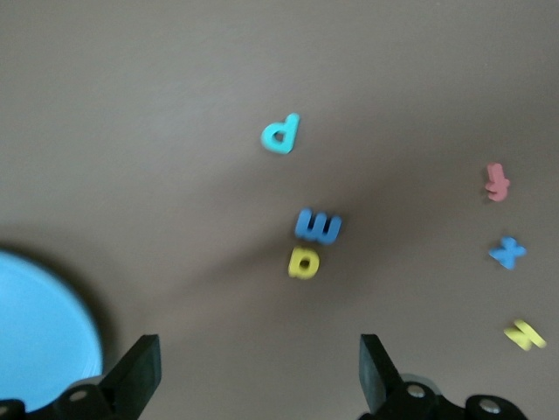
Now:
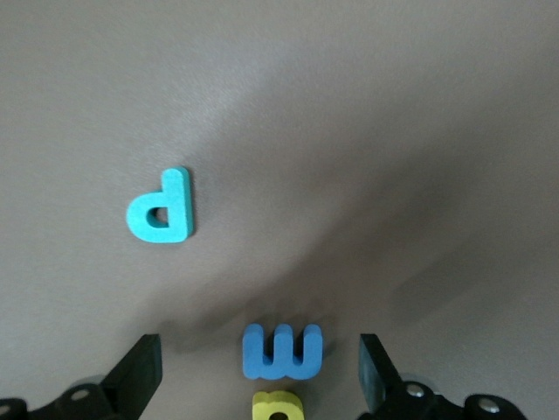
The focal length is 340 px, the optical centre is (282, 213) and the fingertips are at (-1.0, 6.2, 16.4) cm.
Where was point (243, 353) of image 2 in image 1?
[297, 222]
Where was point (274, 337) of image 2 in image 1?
[316, 218]
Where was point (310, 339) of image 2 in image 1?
[335, 222]
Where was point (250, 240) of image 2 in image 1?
[319, 162]
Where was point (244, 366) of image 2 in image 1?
[296, 229]
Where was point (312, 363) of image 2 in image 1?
[331, 237]
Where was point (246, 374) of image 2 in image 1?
[296, 234]
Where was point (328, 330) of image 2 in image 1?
[344, 222]
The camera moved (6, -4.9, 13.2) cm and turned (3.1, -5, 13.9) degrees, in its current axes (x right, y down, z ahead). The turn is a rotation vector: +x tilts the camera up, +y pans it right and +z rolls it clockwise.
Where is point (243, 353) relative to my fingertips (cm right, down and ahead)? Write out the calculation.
In image 1: (297, 222)
Lens distortion: small
Without the rotation = (297, 222) rotated by (-3.1, 5, -13.9) degrees = (331, 233)
Disparity in y = 233 - 353 = -120 px
Pixels from centre = 233 - 213 = 20 px
Depth = (focal length * move down - pixels from centre * move ahead) / disparity = (340 * (-4.9) - 20 * 13.2) / (-120) = (-1666 - 264) / (-120) = -1930 / (-120) = 16.1 cm
Right of the camera = (x - centre x) * depth / focal length = (243 - 282) * 16.1 / 340 = -1.8 cm
Down from the camera = (y - centre y) * depth / focal length = (353 - 213) * 16.1 / 340 = 6.6 cm
From the fingertips = (right, down, depth) - fingertips = (-1.8, 6.6, 16.1) - (-1.0, 6.2, 16.4) = (-0.8, 0.4, -0.3) cm
If I closed now, would that point be between the fingertips? yes
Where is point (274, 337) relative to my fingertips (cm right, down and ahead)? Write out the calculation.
In image 1: (316, 218)
Lens distortion: small
Without the rotation = (316, 218) rotated by (-3.1, 5, -13.9) degrees = (349, 224)
Disparity in y = 224 - 337 = -113 px
Pixels from centre = 224 - 213 = 11 px
Depth = (focal length * move down - pixels from centre * move ahead) / disparity = (340 * (-4.9) - 11 * 13.2) / (-113) = (-1666 - 145.2) / (-113) = -1811.2 / (-113) = 16.0 cm
Right of the camera = (x - centre x) * depth / focal length = (274 - 282) * 16.0 / 340 = -0.4 cm
Down from the camera = (y - centre y) * depth / focal length = (337 - 213) * 16.0 / 340 = 5.8 cm
From the fingertips = (right, down, depth) - fingertips = (-0.4, 5.8, 16.0) - (-1.0, 6.2, 16.4) = (0.6, -0.4, -0.4) cm
If I closed now, would that point be between the fingertips? yes
